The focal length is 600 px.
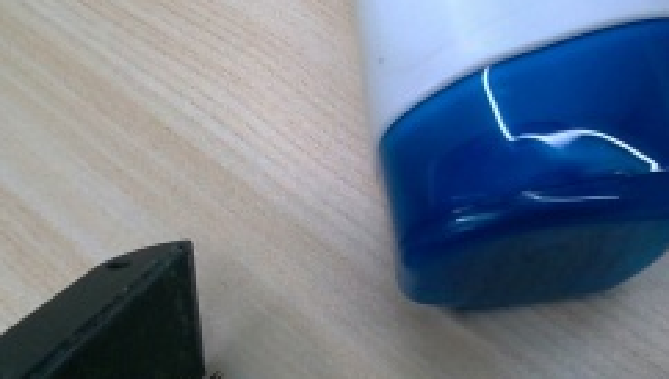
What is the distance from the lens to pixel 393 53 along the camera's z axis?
89 millimetres

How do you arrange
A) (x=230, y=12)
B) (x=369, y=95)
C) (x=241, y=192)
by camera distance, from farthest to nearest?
(x=230, y=12), (x=241, y=192), (x=369, y=95)

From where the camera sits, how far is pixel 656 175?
0.072 m

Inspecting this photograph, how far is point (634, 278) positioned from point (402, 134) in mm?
49

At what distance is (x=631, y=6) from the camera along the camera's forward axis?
0.264ft

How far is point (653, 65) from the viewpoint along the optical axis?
77mm

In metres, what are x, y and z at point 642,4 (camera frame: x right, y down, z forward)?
(0.044, -0.027, 0.081)

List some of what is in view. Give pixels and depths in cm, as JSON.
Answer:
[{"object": "shampoo bottle", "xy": [537, 148], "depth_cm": 7.4}]

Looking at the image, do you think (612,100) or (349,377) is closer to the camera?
(612,100)

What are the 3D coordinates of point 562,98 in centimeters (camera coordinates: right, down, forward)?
(3.0, -1.2, 7.5)

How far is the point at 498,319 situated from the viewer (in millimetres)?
96

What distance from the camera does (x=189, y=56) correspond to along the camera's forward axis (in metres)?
0.133

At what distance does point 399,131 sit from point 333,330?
0.118 feet

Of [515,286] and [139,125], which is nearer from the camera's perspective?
[515,286]

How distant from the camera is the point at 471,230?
2.91 inches

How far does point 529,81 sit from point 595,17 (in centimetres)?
1.4

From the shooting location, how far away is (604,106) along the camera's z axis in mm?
75

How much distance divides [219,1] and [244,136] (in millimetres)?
37
